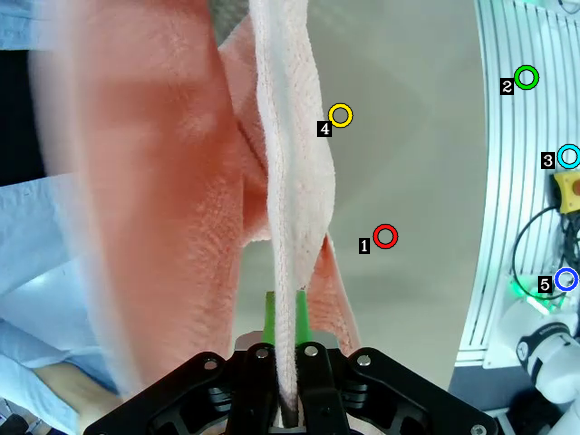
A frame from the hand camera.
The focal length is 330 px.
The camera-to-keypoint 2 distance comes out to 491 mm.
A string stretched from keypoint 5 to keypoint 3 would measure 273 mm.
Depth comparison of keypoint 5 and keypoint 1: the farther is keypoint 5.
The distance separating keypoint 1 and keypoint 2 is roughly 458 mm.
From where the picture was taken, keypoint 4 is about 441 mm away.
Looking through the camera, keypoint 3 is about 507 mm away.
